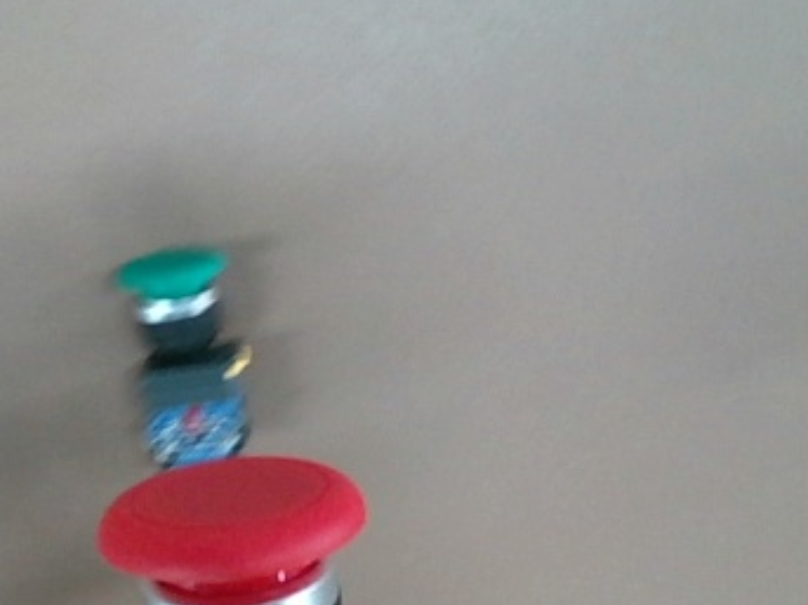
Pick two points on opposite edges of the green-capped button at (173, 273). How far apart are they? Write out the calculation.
Actual size ≈ 3.7 cm
Edge pixels: (118, 277), (222, 270)
Size in pixels = sqrt((222 - 118)^2 + (277 - 270)^2) = 104 px
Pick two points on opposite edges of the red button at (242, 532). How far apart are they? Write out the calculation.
Actual size ≈ 3.7 cm
Edge pixels: (100, 532), (359, 532)
Size in pixels = 359 - 100 = 259 px
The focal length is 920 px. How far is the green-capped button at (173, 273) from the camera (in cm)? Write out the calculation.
Distance from the camera = focal length * actual size / size in pixels = 920 * 3.7 / 104 = 32.7 cm
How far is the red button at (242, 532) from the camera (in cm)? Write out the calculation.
Distance from the camera = focal length * actual size / size in pixels = 920 * 3.7 / 259 = 13.1 cm
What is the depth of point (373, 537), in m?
0.39
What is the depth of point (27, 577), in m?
0.39
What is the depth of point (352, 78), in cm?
32.8
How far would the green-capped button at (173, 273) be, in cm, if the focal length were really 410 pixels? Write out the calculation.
Distance from the camera = focal length * actual size / size in pixels = 410 * 3.7 / 104 = 14.6 cm
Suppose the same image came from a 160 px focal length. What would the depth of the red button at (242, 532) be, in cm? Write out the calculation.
Distance from the camera = focal length * actual size / size in pixels = 160 * 3.7 / 259 = 2.3 cm
